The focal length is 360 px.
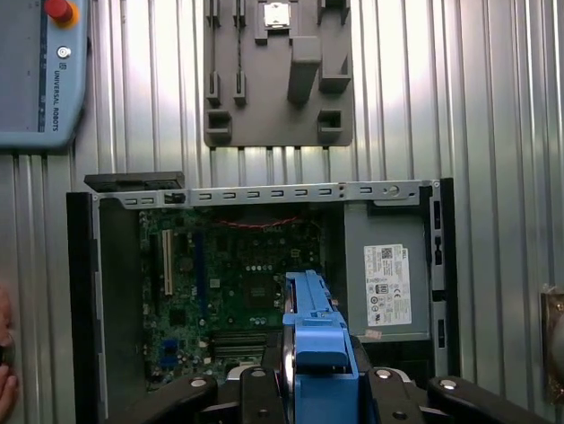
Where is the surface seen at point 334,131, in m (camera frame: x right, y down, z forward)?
(0.067, -0.104, 0.461)

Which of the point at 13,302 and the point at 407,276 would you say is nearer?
the point at 407,276

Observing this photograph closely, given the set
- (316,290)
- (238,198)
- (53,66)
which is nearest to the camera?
(316,290)

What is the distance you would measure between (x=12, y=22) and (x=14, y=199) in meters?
0.24

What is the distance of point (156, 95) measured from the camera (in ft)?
1.65

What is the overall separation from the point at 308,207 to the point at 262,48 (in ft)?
0.76

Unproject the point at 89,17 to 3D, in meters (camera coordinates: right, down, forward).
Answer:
(-0.268, -0.270, 0.490)

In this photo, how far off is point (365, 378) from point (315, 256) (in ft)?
1.22

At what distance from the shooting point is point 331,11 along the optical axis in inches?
19.68

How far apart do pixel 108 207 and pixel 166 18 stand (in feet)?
1.02

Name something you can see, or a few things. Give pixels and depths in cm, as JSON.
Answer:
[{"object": "motherboard", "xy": [229, 283], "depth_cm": 47.9}, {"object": "teach pendant", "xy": [36, 68], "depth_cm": 46.8}]

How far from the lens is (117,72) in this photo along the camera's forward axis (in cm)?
50.2

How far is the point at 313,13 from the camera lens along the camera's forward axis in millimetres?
498

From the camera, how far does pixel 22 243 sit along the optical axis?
496mm

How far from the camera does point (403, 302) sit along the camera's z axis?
0.34 meters

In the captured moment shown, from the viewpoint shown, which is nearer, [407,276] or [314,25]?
[407,276]

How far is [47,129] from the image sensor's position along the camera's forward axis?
463mm

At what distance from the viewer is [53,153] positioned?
1.636ft
